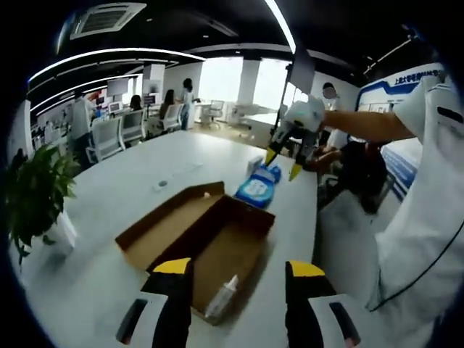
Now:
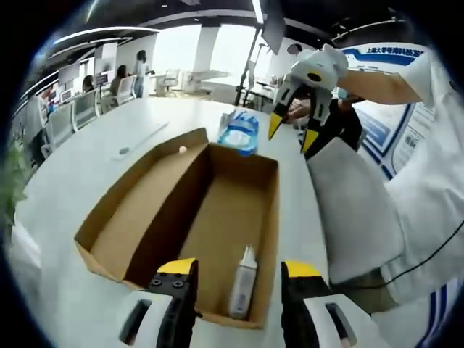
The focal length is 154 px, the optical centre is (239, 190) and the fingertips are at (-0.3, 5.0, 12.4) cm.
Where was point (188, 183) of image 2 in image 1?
[203, 223]
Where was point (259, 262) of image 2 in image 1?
[238, 288]
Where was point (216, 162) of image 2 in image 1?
[229, 210]
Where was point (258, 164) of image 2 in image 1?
[259, 217]
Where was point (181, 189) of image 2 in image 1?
[197, 227]
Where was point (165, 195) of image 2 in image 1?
[184, 229]
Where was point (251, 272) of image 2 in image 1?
[229, 293]
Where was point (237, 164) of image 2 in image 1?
[244, 215]
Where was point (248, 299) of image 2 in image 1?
[220, 309]
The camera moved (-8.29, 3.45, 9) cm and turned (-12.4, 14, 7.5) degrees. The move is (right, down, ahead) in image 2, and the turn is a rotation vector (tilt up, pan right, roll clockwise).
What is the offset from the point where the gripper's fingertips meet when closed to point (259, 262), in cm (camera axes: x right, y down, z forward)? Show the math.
In image 1: (238, 288)
Lens distortion: large, but it mostly cancels out here
Without the rotation = (238, 288) rotated by (12.4, -14, -7.5) degrees = (212, 249)
Parallax in x = 212 - 259 = -47 px
Pixels from centre = 212 - 239 = -27 px
Depth = (focal length * move right - pixels from centre * move ahead) / parallax = (154 * (-8.29) - (-27) * 9) / (-47) = (-1276.66 - (-243)) / (-47) = -1033.66 / (-47) = 22.0 cm
Right of the camera: about 3.0 cm
Down from the camera: about 11.1 cm
Offset = (right, down, depth) - fingertips = (3.0, 11.1, 22.0) - (-0.3, 5.0, 12.4) = (3.3, 6.1, 9.6) cm
Between the fingers? no
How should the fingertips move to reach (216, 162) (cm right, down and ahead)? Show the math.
In image 1: (229, 210)
Lens distortion: small
Without the rotation = (229, 210) rotated by (12.4, -14, -7.5) degrees = (191, 180)
Parallax in x = 191 - 216 = -25 px
Pixels from centre = 191 - 239 = -48 px
Depth = (focal length * move right - pixels from centre * move ahead) / parallax = (154 * (-8.29) - (-48) * 9) / (-25) = (-1276.66 - (-432)) / (-25) = -844.66 / (-25) = 33.8 cm
Right of the camera: about -5.2 cm
Down from the camera: about -6.3 cm
Offset = (right, down, depth) - fingertips = (-5.2, -6.3, 33.8) - (-0.3, 5.0, 12.4) = (-4.9, -11.3, 21.4) cm
Between the fingers? no
